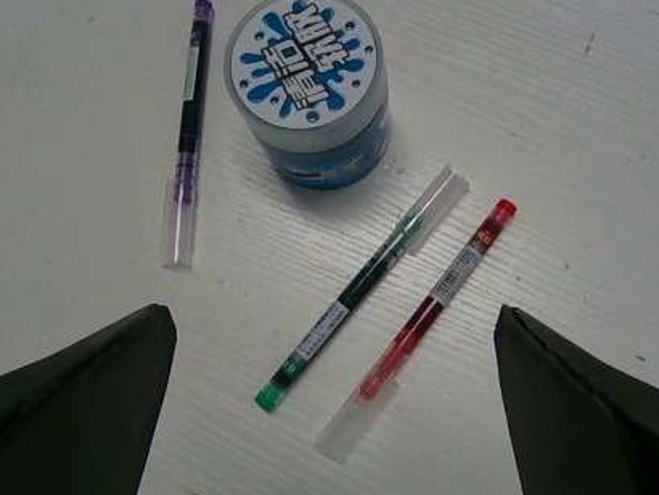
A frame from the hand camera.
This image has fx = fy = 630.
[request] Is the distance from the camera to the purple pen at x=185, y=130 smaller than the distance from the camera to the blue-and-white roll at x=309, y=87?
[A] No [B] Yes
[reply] [A]
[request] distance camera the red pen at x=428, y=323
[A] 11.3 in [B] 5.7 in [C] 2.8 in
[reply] [A]
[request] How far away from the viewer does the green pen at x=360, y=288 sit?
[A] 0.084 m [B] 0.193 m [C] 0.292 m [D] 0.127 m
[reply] [C]
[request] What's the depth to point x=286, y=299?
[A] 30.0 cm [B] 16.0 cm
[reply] [A]
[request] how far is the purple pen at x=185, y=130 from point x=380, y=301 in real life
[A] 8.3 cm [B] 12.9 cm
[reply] [B]
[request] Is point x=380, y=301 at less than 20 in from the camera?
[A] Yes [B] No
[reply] [A]
